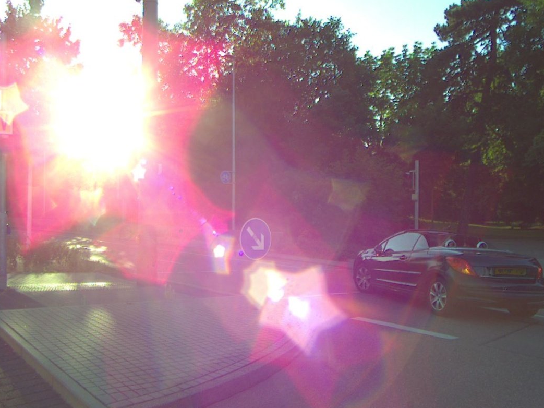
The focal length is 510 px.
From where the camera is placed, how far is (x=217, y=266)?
15.1m

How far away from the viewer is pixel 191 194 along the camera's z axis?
30334mm

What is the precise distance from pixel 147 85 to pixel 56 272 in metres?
4.72

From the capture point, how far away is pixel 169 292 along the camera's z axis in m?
8.43

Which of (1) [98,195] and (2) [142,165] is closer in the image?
(2) [142,165]

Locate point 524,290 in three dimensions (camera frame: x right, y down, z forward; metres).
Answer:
(3.67, 1.23, 8.31)

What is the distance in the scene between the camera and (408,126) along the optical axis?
38.8m

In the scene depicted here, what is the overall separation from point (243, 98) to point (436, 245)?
1017 inches

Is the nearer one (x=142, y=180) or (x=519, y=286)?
(x=519, y=286)

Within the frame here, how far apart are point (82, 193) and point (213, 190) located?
18469 millimetres

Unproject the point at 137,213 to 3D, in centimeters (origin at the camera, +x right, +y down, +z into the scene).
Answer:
(-285, 20, 1060)

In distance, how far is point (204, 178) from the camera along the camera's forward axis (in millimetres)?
28076

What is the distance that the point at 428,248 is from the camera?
9.36m

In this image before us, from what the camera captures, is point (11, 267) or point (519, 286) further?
point (11, 267)

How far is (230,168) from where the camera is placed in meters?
25.4

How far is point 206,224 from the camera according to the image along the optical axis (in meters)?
28.2

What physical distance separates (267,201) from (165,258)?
24.4ft

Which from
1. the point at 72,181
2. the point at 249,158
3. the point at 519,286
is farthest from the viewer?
the point at 72,181

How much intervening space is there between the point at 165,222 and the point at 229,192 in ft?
17.8

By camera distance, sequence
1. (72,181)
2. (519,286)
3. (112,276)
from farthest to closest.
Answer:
(72,181) → (112,276) → (519,286)

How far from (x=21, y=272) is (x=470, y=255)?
912cm

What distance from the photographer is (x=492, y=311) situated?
938 cm

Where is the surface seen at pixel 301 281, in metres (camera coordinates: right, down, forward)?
(0.66, 1.76, 12.45)
